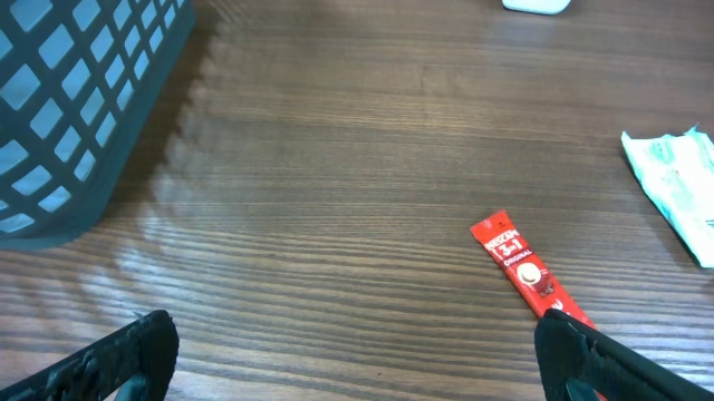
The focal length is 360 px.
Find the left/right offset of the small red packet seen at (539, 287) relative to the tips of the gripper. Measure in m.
0.133 right

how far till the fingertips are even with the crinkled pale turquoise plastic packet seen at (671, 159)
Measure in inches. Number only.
9.5

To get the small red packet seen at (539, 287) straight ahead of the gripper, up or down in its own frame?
down

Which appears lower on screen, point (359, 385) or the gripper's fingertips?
point (359, 385)

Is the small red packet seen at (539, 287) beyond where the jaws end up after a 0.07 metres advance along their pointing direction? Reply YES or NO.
YES

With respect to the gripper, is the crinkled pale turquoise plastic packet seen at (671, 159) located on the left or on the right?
right

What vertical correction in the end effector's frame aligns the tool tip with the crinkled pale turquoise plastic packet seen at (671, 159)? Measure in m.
0.038 down

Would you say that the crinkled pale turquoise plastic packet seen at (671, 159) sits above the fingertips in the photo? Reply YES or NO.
YES

